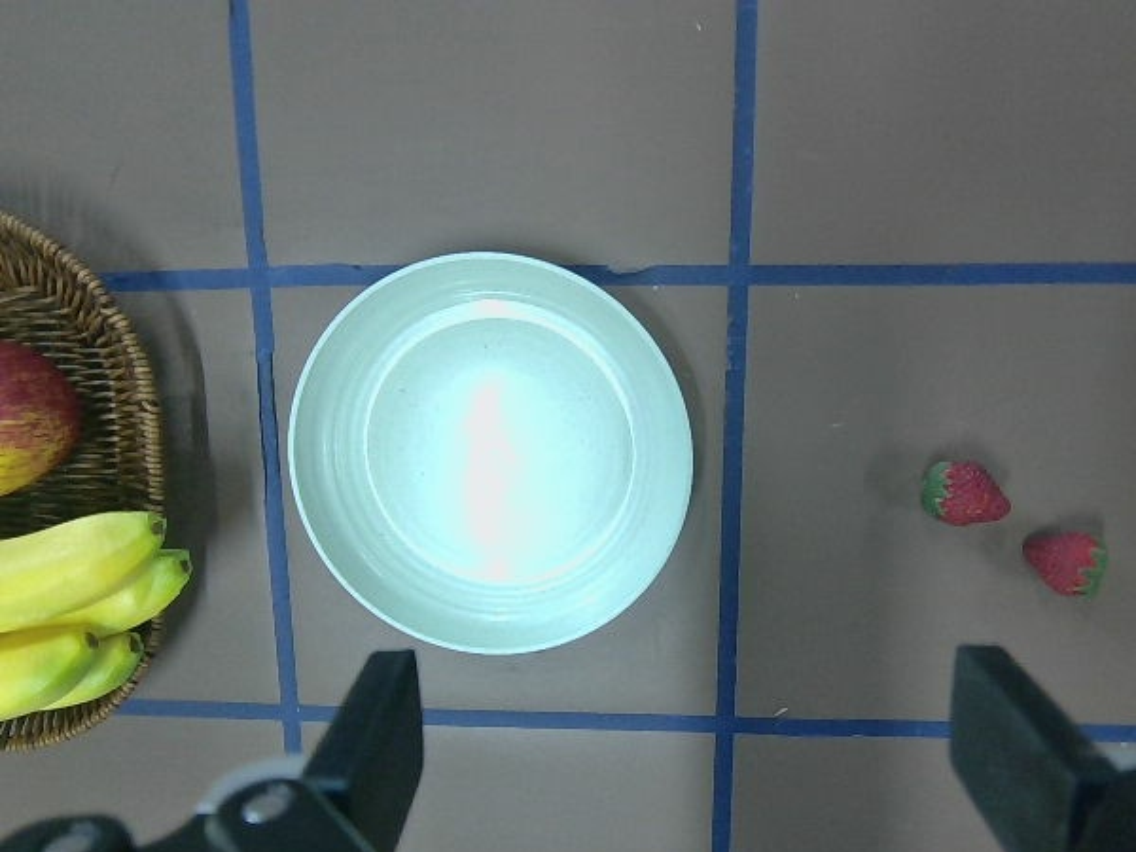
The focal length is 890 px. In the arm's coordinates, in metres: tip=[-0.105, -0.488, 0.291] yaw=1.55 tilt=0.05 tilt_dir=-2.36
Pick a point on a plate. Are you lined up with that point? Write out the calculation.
Plate: at (491, 449)
Going straight down, the gripper lands at: (678, 435)
Offset right in the image ≈ -0.093 m
Offset up in the image ≈ -0.008 m
Image right, in the arm's axes = (cos(yaw), sin(yaw)) = (cos(1.55), sin(1.55)) = (0.021, 1.000)
Image up, in the arm's axes = (-sin(yaw), cos(yaw)) = (-1.000, 0.021)
Move = offset right * image right + offset up * image up = -0.093 * (0.021, 1.000) + (-0.008) * (-1.000, 0.021) = (0.006, -0.093) m
Goal = tip + move = (-0.105, -0.488) + (0.006, -0.093) = (-0.099, -0.581) m
Distance to move = sqrt(0.006^2 + (-0.093)^2) = 0.093 m
Lined up (within 0.02 m)? 0.093 >= 0.02, so no
